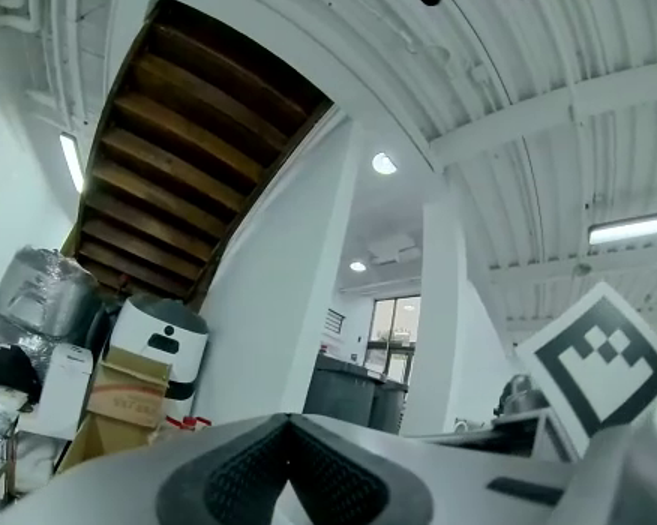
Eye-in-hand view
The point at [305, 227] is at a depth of 4 ft.
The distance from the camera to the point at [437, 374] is 4 ft.
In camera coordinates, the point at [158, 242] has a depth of 6 ft.
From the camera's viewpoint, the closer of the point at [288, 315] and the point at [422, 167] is the point at [288, 315].
